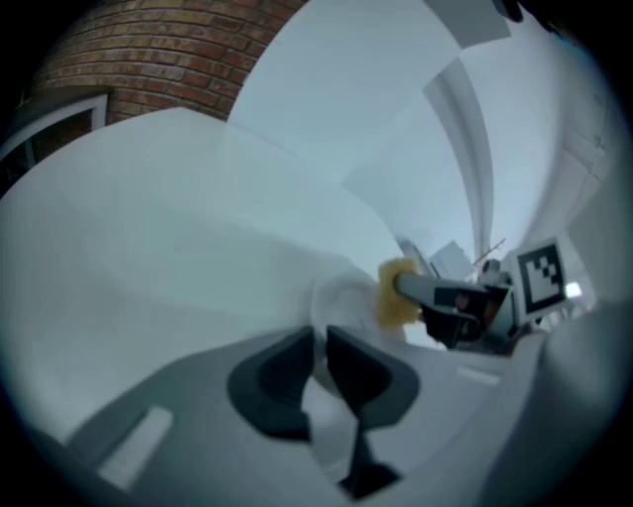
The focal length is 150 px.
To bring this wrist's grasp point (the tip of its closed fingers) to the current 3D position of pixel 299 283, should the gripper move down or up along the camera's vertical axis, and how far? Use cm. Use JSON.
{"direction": "up", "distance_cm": 2.4}

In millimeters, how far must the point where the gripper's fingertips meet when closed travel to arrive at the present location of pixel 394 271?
116

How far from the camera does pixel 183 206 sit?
10.6cm

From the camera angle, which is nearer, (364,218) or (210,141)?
(210,141)

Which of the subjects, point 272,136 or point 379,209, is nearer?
point 272,136

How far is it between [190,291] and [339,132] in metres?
0.499

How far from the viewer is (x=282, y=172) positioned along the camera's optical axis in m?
0.276

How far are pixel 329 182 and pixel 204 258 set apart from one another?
16.89 inches

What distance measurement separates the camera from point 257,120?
0.307 m

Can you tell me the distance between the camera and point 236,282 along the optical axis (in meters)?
0.104

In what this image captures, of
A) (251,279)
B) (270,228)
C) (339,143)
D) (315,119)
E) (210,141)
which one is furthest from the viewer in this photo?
(339,143)

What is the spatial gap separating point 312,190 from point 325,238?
14.3 cm

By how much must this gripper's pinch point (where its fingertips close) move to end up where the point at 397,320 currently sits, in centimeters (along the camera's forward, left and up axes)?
(5.5, -9.3, -3.1)

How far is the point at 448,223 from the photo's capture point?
3.301ft

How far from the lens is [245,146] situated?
258 millimetres

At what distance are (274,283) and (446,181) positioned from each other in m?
1.131

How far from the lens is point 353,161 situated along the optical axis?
0.441 metres

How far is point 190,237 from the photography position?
0.098 metres

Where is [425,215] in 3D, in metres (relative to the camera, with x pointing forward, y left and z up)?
(0.903, -0.771, 0.268)

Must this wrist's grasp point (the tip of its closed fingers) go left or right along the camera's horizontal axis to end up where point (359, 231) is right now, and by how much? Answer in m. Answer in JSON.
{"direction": "right", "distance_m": 0.090}

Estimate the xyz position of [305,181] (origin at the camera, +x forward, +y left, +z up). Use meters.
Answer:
(0.318, 0.027, 0.162)

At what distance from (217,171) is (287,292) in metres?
0.181

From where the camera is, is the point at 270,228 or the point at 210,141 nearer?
the point at 270,228

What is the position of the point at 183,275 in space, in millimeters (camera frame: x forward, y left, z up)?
(81, 91, -15)

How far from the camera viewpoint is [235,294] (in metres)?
0.099

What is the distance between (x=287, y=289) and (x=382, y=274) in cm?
12.4

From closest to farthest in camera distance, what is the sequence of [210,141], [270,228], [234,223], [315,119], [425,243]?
[234,223]
[270,228]
[210,141]
[315,119]
[425,243]
